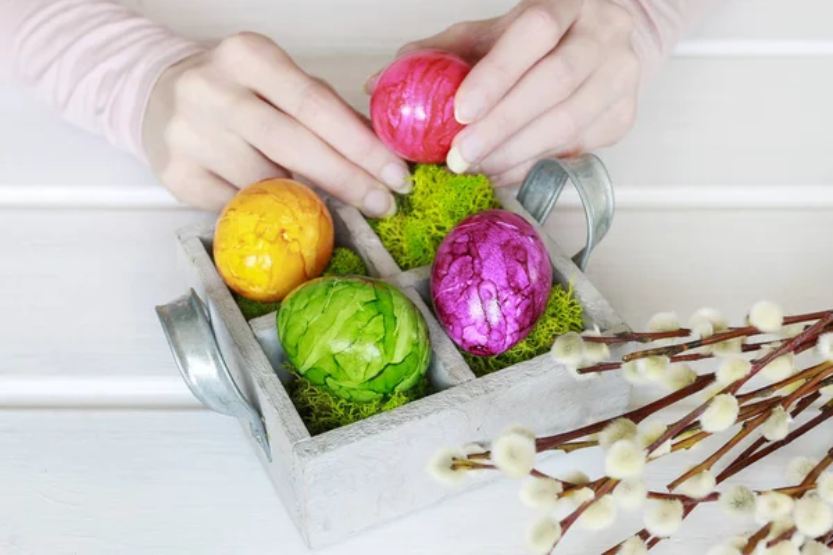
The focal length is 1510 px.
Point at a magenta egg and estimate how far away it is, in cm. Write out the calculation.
Pixel: (490, 282)
Edge pixels: (476, 354), (504, 210)
Size in the image = √((504 − 476)² + (354 − 210)²) = 147 px
True size ≈ 5.6 cm
Depth = focal length × true size / size in the image = 1510 × 5.6 / 147 = 57.5 cm
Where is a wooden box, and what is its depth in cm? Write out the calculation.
Pixel: (408, 430)
Edge pixels: (192, 389), (629, 393)
Size in the image = √((629 − 192)² + (393 − 389)²) = 437 px
True size ≈ 16.5 cm
Depth = focal length × true size / size in the image = 1510 × 16.5 / 437 = 57.0 cm
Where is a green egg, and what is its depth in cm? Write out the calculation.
Pixel: (354, 336)
Edge pixels: (279, 311), (429, 361)
Size in the image = √((429 − 279)² + (361 − 311)²) = 158 px
True size ≈ 5.8 cm
Depth = focal length × true size / size in the image = 1510 × 5.8 / 158 = 55.4 cm
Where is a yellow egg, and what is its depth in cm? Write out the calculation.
Pixel: (272, 239)
Edge pixels: (228, 285), (315, 194)
Size in the image = √((315 − 228)² + (285 − 194)²) = 126 px
True size ≈ 5.0 cm
Depth = focal length × true size / size in the image = 1510 × 5.0 / 126 = 59.9 cm
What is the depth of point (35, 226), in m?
0.710
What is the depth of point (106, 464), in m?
0.600
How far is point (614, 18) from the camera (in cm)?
69.6
